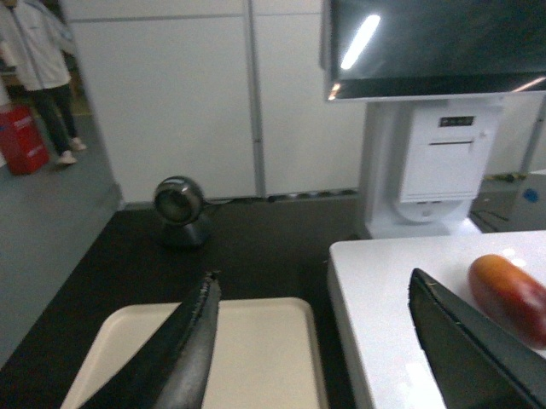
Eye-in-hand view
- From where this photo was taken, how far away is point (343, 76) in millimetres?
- About 410 millimeters.
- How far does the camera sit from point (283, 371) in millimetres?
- About 420 millimeters.
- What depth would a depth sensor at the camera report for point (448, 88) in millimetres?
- About 421 millimeters.
